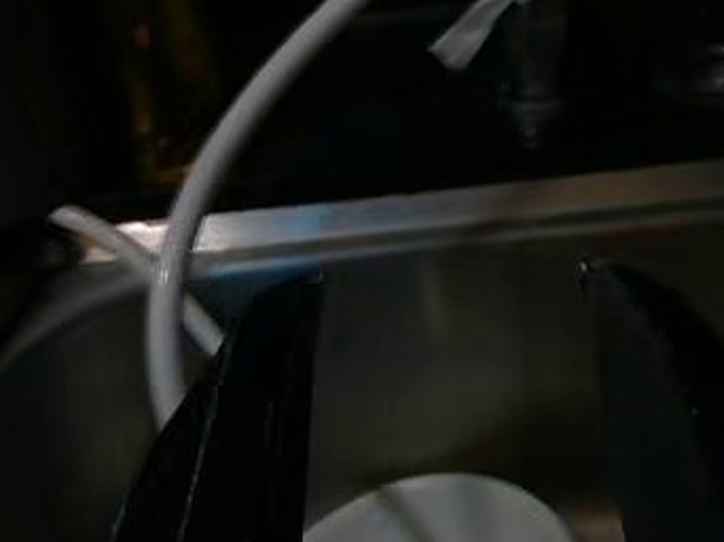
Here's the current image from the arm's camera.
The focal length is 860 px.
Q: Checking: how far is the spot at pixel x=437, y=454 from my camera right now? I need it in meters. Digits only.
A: 0.455
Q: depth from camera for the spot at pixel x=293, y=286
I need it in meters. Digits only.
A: 0.097
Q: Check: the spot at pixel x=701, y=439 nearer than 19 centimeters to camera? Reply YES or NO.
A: YES
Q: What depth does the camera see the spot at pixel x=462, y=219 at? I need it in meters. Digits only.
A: 0.405
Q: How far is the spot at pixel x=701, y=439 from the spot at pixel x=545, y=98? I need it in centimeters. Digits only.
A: 36.2
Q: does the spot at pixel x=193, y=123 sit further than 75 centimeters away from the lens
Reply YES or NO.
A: NO
